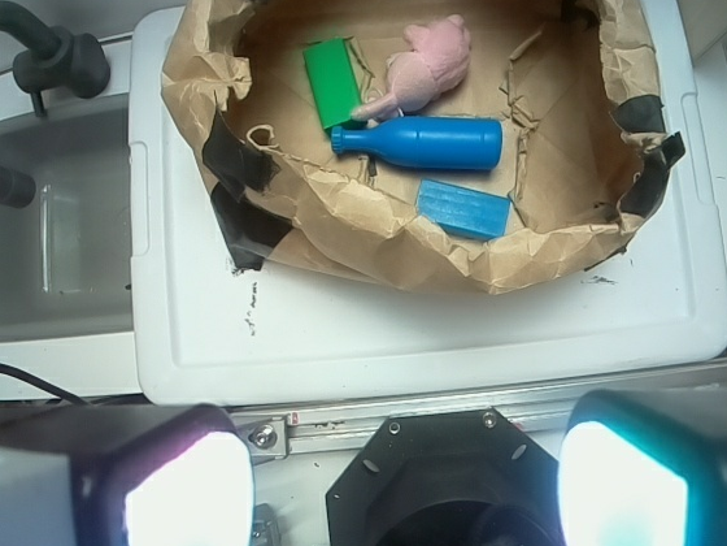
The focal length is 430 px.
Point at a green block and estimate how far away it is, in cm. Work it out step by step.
Position in the image: (332, 81)
Opposite edges: (312, 90), (356, 78)
Span in the image = sqrt((356 - 312)^2 + (90 - 78)^2) = 46 px
Physical span ≈ 3.2 cm
Distance = focal length * physical span / span in the image = 430 * 3.2 / 46 = 29.9 cm
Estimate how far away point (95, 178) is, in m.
0.409
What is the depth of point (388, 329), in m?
0.294
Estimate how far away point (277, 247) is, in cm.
25.2
